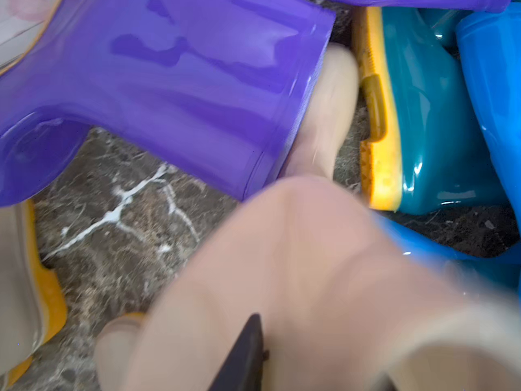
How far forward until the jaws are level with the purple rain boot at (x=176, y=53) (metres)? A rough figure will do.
About 0.17 metres along the axis.
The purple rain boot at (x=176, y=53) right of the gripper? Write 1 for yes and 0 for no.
0
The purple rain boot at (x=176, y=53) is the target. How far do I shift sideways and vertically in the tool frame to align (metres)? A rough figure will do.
Move the gripper 0.10 metres to the left and 0.07 metres up.
